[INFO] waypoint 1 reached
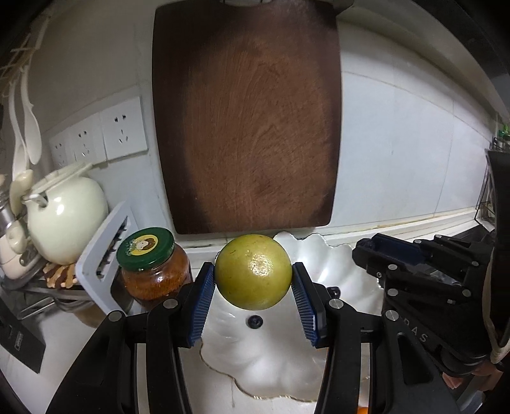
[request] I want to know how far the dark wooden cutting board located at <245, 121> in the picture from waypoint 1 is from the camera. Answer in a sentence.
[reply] The dark wooden cutting board located at <245, 121> in the picture from waypoint 1 sits about 24.1 centimeters away.
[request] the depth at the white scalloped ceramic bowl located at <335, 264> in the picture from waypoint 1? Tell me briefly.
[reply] 32.3 centimeters.
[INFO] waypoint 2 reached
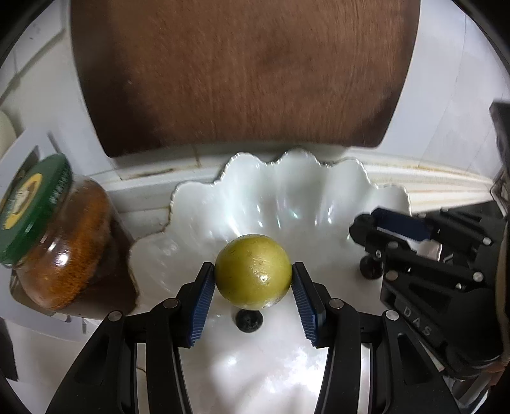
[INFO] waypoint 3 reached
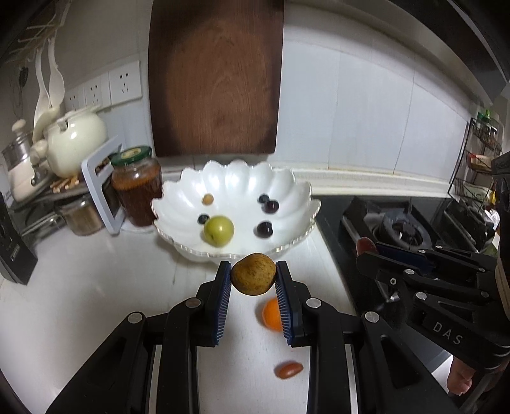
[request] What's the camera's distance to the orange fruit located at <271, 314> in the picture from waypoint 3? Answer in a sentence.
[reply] I'd estimate 20.4 centimeters.
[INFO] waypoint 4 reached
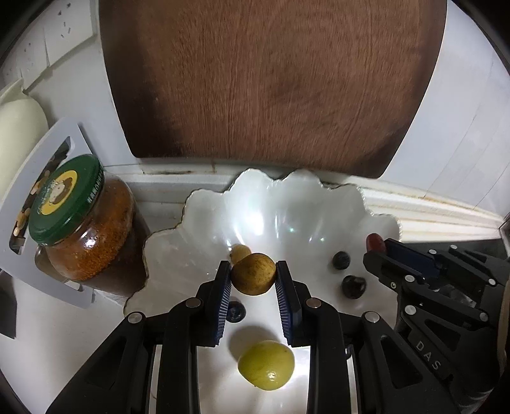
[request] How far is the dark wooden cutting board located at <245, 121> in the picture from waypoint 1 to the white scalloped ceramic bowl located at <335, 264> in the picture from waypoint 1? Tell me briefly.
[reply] Best guess: 27.8 centimeters.
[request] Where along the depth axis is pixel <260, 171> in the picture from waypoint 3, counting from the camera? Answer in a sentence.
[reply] I'd say 43.6 centimeters.
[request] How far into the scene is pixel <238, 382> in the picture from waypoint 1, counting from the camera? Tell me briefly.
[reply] Looks like 14.7 centimeters.
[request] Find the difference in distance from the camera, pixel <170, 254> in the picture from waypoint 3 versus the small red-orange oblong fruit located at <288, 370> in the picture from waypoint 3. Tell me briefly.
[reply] Approximately 14.6 centimeters.
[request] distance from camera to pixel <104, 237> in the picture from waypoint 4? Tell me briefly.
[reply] Depth: 11.2 centimeters.
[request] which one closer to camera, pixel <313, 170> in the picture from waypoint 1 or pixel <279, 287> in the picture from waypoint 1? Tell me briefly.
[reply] Pixel <279, 287> in the picture from waypoint 1, I think.
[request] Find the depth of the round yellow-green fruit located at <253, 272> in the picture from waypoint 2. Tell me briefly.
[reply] Estimated at 9.8 centimeters.
